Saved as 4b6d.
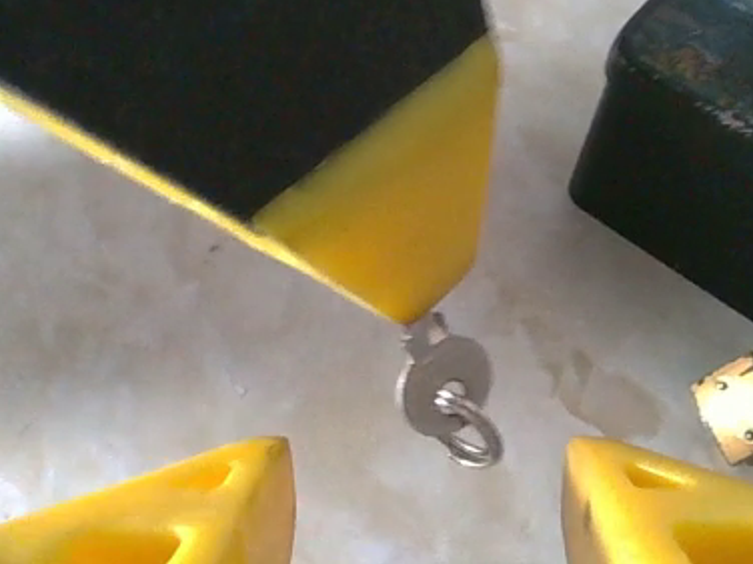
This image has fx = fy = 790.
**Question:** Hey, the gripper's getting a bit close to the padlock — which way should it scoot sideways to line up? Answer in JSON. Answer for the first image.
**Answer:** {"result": "right"}

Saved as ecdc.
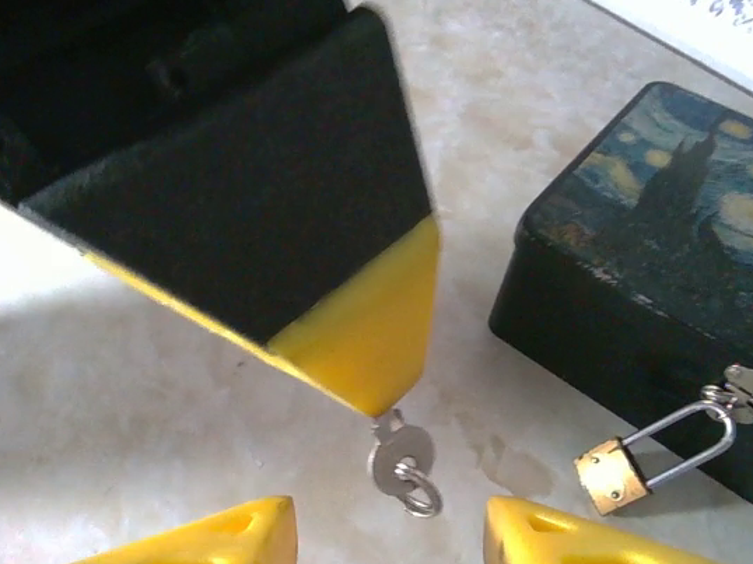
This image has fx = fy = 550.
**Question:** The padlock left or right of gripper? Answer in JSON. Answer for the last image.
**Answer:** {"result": "right"}

